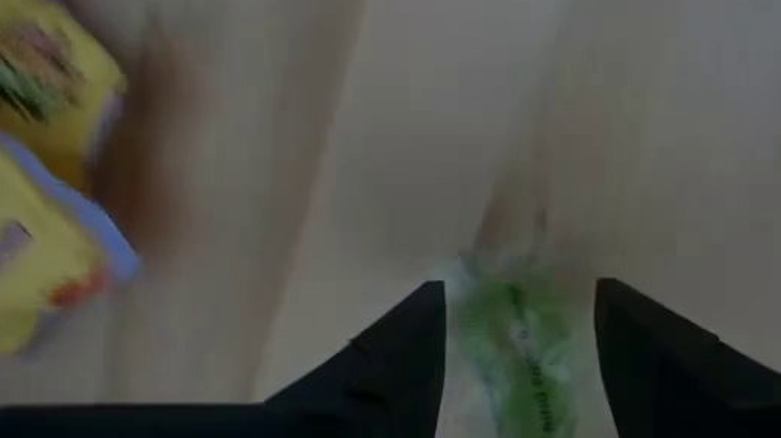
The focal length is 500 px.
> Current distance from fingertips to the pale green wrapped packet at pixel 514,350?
18 mm
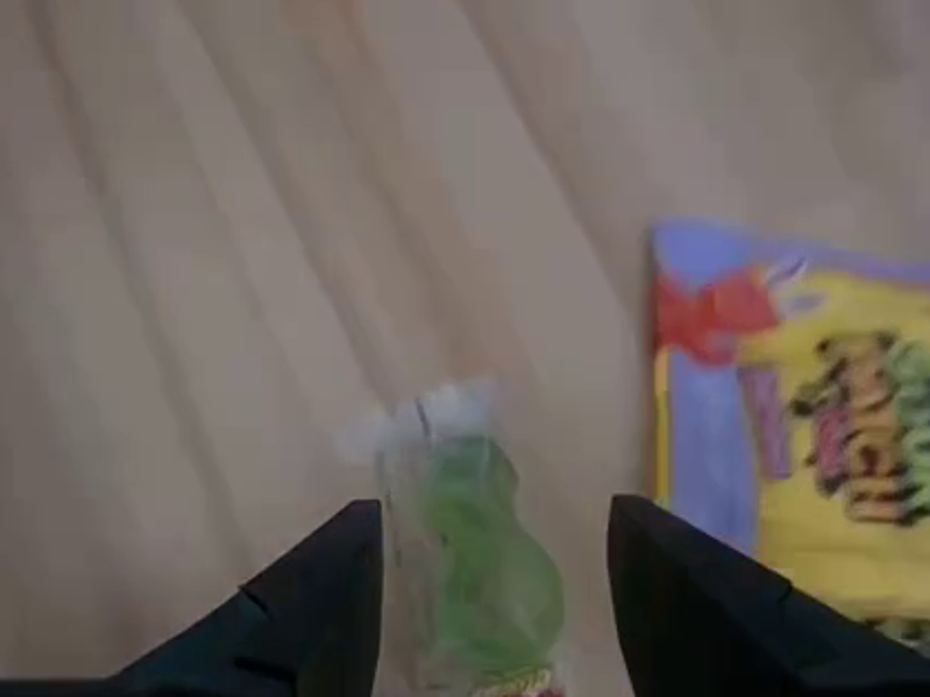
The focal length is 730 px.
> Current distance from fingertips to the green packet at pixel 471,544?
35 mm
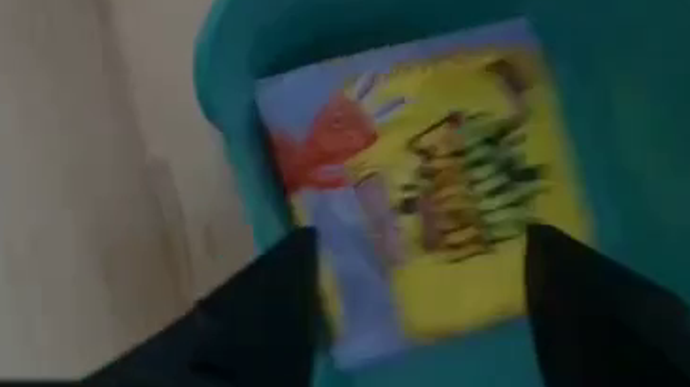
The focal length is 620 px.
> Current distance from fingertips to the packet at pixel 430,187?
40 mm
